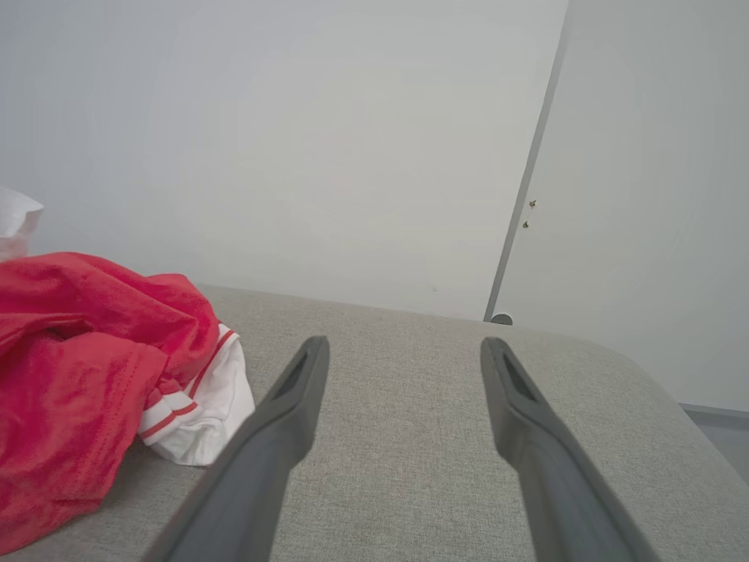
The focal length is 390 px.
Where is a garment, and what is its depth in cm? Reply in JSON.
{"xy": [41, 375], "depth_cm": 18.2}
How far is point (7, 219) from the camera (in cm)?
22.0
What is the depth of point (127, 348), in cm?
20.7
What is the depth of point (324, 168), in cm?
58.4
